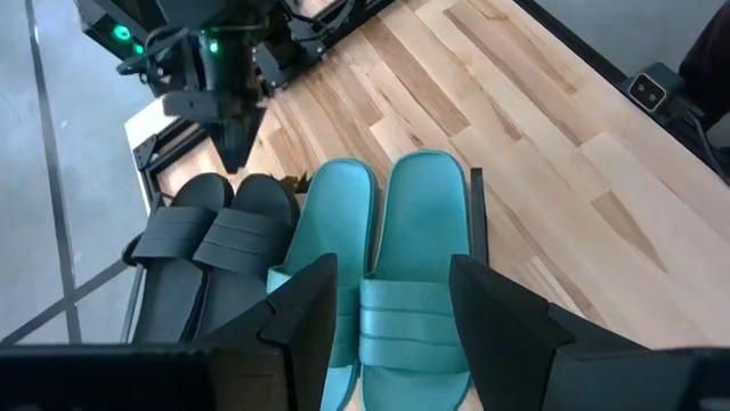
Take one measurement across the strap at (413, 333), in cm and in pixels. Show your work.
Real size ≈ 7.5 cm
Edge pixels: (413, 371), (415, 282)
Size in pixels = √((415 − 413)² + (371 − 282)²) = 89 px
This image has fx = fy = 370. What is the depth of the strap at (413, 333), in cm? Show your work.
Distance = focal length × real size ÷ size in pixels = 370 × 7.5 ÷ 89 = 31.2 cm
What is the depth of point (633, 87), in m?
0.479
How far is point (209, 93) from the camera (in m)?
0.325
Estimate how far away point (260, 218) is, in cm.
40.6
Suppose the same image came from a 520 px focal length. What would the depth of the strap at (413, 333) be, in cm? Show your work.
Distance = focal length × real size ÷ size in pixels = 520 × 7.5 ÷ 89 = 43.8 cm
